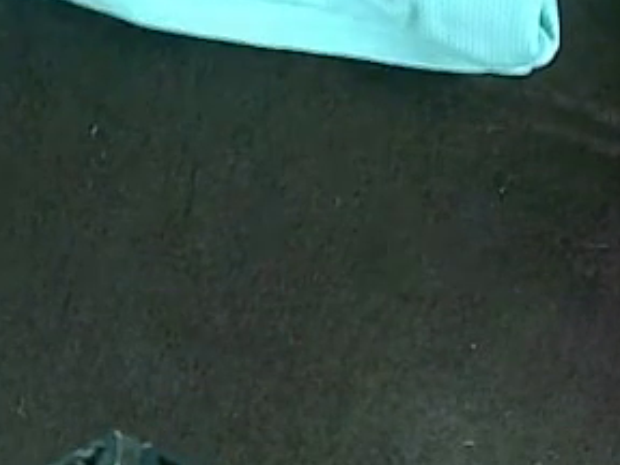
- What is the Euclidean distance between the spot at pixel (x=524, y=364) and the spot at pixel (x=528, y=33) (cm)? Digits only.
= 8.9
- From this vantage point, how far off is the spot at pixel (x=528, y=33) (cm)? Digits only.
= 19.8
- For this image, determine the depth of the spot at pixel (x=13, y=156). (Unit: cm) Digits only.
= 22.4
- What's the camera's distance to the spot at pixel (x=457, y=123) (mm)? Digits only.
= 235
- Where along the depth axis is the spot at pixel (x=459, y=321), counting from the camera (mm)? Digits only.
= 245
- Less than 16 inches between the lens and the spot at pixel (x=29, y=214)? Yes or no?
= yes
